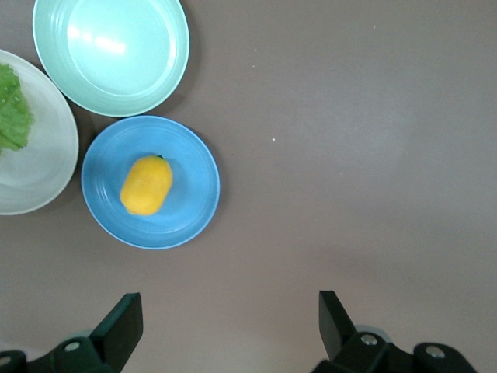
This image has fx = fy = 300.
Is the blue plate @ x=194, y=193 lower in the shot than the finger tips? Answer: No.
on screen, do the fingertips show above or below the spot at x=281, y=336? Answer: The fingertips appear above the spot at x=281, y=336 in the image.
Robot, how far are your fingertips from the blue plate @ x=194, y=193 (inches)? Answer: About 11.8 inches from the blue plate @ x=194, y=193.
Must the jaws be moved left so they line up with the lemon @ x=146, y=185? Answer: Yes
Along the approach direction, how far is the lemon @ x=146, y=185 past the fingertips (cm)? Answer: Approx. 23.4 centimetres.
